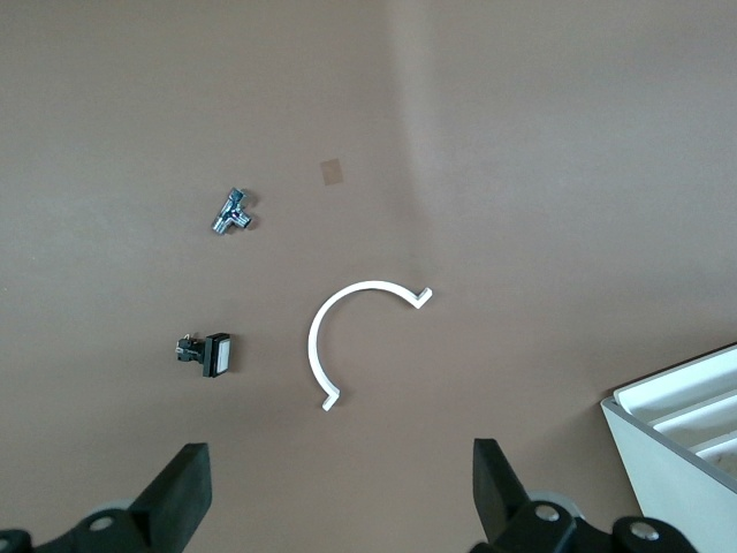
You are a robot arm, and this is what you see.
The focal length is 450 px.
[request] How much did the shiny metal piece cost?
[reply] Can't tell from the photo.
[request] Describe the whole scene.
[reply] A few small items lie spread out on a plain brownish-grey surface: a shiny metal fitting, a black part with a pale face, and a curved white strip. Two black gripper fingers reach in from the bottom edge. Part of a white container with divided sections shows at the right.
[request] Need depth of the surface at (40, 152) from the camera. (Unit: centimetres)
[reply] approx. 55.5 cm
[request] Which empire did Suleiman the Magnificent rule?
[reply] The Ottoman Empire
